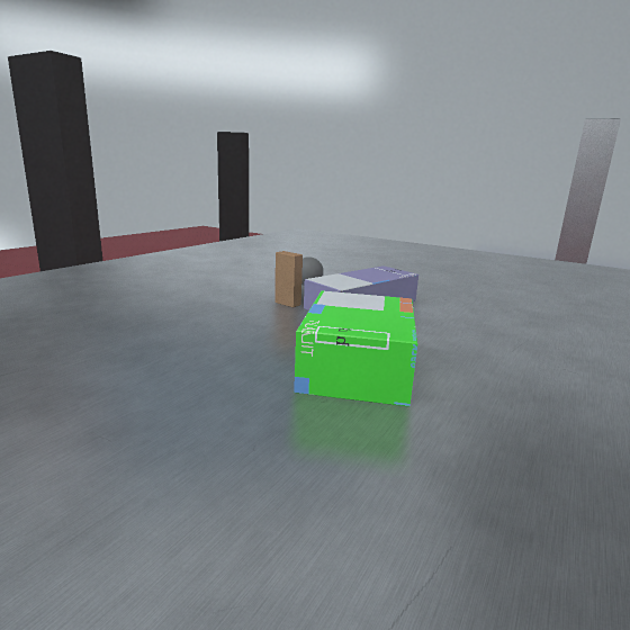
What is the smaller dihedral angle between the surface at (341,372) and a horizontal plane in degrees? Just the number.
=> 90
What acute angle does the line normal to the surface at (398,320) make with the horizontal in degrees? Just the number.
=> 90
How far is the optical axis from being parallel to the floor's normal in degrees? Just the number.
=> 72
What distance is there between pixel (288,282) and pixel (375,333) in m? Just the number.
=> 0.220
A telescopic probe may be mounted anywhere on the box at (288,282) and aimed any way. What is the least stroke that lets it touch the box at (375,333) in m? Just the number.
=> 0.099
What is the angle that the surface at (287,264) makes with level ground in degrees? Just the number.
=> 90
